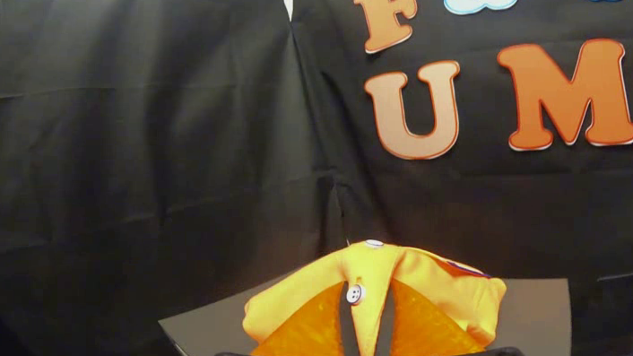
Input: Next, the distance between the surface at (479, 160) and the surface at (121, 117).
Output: Roughly 958 millimeters
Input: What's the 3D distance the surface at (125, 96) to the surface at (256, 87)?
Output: Roughly 422 millimeters
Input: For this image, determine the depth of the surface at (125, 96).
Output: Roughly 597 millimeters
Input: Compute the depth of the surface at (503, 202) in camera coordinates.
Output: Roughly 664 millimeters
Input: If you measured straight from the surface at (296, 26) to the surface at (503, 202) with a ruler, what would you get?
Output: Roughly 1030 millimeters
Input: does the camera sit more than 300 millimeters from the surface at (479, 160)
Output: Yes
